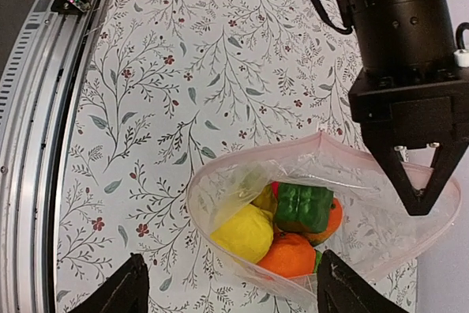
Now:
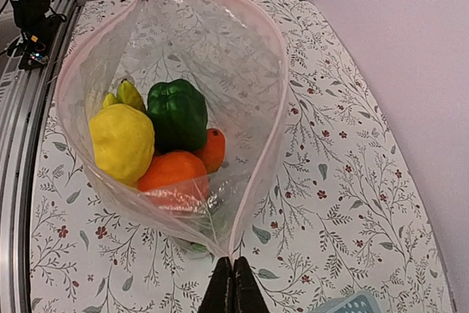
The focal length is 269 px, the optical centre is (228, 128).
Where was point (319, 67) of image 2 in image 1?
hidden
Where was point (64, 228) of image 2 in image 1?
[100, 220]
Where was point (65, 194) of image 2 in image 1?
[103, 182]
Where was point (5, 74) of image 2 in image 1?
[33, 14]
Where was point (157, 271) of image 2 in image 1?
[196, 274]
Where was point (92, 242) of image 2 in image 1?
[132, 239]
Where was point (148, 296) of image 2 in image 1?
[185, 297]
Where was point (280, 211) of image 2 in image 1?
hidden
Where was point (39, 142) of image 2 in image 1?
[71, 110]
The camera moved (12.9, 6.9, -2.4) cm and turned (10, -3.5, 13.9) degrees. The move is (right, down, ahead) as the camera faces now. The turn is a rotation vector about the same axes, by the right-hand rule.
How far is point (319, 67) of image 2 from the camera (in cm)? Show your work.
Match in image 1: hidden, so can't triangulate
Estimated depth ≈ 59.9 cm
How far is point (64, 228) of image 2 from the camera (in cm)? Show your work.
Match in image 1: (100, 220)
Lens distortion: too large to triangulate
Estimated depth ≈ 33.0 cm
